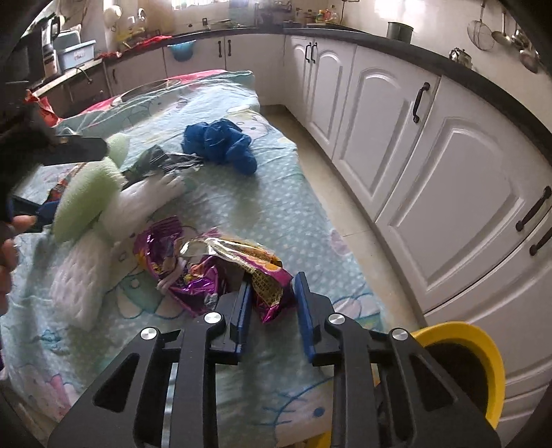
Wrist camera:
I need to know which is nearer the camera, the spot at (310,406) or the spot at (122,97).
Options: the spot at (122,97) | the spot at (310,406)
the spot at (310,406)
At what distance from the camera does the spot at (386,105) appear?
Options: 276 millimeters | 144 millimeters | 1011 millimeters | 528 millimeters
528 millimeters
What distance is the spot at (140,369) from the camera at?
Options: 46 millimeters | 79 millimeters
46 millimeters
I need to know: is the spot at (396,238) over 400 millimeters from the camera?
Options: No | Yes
Yes
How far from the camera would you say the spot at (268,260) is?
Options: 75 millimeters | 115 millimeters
115 millimeters
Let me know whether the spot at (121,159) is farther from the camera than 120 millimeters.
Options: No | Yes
Yes
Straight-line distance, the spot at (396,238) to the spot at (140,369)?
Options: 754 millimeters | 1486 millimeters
754 millimeters
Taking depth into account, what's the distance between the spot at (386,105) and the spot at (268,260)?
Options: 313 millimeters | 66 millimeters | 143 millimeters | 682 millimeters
682 millimeters
